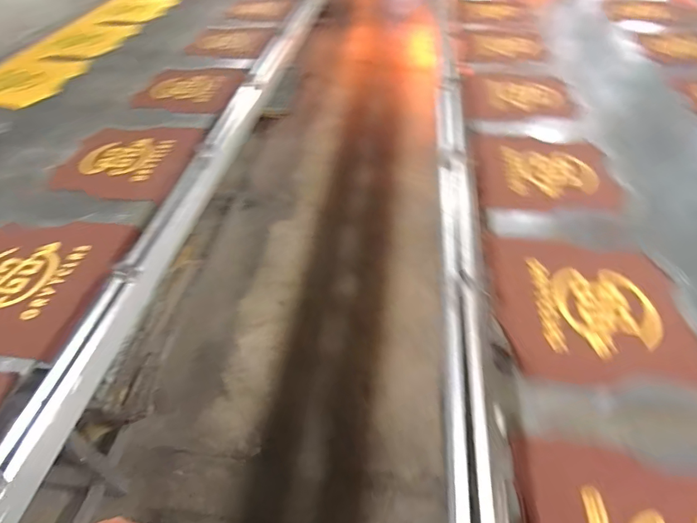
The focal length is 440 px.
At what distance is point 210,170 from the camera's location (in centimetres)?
120.2

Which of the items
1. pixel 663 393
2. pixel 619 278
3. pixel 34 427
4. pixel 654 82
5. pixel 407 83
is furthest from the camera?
pixel 407 83

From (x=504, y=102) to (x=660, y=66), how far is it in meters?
0.827

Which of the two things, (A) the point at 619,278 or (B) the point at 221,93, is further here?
(B) the point at 221,93

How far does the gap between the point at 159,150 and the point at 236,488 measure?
1.052 meters

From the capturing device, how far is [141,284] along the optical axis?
92.1cm

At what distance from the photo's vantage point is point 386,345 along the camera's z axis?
1.754 meters

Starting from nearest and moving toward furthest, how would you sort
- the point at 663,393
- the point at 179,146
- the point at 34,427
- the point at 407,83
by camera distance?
the point at 34,427
the point at 663,393
the point at 179,146
the point at 407,83

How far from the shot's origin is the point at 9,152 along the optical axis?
1258 millimetres

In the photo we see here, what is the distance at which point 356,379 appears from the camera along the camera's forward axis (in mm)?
1634

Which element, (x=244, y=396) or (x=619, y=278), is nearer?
(x=619, y=278)

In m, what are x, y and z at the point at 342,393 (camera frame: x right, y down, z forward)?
(-0.021, 0.479, 1.583)

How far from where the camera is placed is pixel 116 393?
1.277 meters

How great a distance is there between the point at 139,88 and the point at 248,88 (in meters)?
0.395

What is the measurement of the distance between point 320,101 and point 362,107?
28.2cm

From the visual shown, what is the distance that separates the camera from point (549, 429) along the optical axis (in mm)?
740

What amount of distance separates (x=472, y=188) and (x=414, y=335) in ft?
2.564

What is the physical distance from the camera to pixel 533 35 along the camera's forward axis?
1.954m

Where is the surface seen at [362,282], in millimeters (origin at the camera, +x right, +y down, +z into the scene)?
(60, 92, 1931)

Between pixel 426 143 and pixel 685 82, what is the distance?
1132mm

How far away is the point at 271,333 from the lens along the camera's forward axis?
172.4cm

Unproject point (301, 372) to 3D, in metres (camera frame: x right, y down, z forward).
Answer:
(-0.172, 0.408, 1.615)
